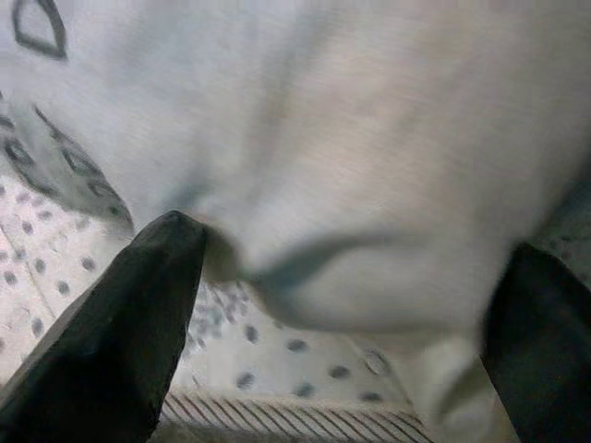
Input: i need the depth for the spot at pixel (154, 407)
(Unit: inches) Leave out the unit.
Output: 2.9
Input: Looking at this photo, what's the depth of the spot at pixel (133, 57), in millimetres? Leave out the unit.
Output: 84
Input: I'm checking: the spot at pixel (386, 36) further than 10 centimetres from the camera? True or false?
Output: false
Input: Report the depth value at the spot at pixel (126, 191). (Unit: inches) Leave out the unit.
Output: 4.1
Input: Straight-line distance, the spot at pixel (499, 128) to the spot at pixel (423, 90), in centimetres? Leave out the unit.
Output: 1.4
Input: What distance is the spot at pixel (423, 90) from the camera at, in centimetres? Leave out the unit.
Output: 6.2
